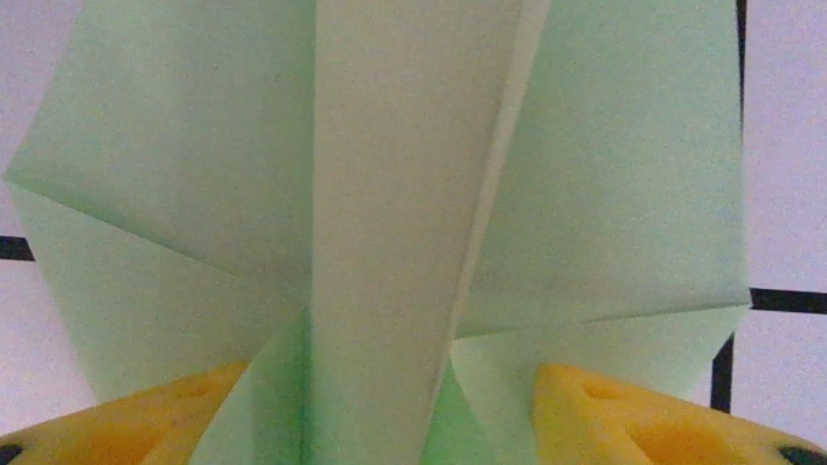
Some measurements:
Question: I want to know the distance between the gripper fingertips and the paper plane @ [390, 135]. Tell me briefly.
Answer: approx 4.4 cm

